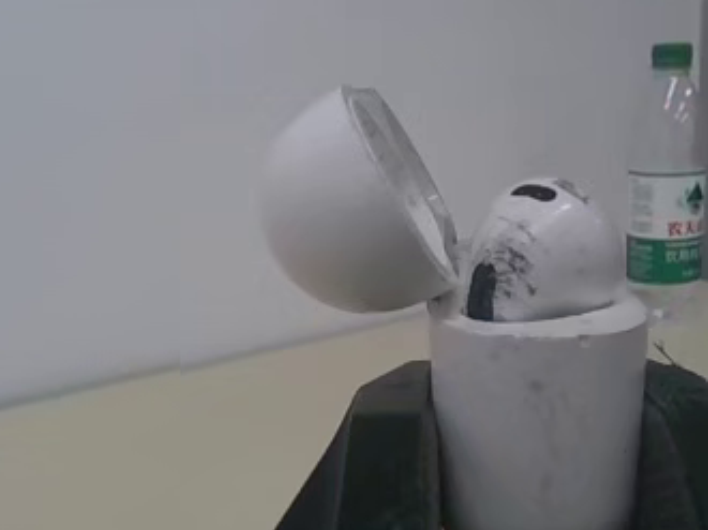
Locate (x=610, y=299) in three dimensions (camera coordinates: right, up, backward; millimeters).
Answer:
(24, -3, -77)

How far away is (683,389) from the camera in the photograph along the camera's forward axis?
0.077m

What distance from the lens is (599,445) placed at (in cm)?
7.3

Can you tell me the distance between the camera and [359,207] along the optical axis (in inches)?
2.95

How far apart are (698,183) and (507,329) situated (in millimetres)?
664

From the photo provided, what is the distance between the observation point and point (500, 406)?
73mm

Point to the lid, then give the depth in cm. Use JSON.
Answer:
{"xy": [355, 202], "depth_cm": 7.5}

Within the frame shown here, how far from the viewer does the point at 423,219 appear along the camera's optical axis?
0.078 metres

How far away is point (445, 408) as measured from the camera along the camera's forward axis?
7.9cm

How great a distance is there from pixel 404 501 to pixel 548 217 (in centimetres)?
2.9

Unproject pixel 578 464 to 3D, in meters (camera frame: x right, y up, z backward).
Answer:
(0.020, -0.018, -0.073)

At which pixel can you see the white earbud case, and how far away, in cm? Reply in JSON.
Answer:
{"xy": [537, 445], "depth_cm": 7.3}

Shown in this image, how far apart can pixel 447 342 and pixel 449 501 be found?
1.6 centimetres

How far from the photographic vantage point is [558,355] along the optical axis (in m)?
0.071

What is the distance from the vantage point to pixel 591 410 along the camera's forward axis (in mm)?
72

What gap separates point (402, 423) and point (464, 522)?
0.038 ft
